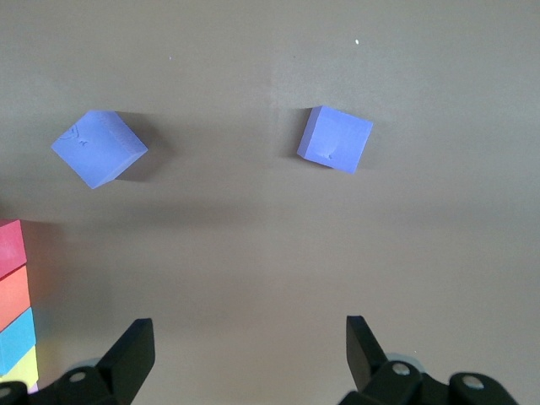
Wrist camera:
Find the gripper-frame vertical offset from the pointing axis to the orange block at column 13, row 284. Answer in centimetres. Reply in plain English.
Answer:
Go 7.2 centimetres down.
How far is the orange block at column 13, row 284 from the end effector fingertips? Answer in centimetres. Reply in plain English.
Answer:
Around 40.6 centimetres, I'd say.
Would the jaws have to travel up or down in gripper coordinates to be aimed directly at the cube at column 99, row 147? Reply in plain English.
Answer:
It's up.
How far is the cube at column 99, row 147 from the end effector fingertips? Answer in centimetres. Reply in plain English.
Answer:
Around 27.3 centimetres, I'd say.
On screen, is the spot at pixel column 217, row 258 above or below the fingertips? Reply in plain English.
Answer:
The spot at pixel column 217, row 258 appears above the fingertips in the 2D image.
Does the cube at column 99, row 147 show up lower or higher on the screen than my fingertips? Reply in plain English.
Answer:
In the image, the cube at column 99, row 147 appears higher than the fingertips.
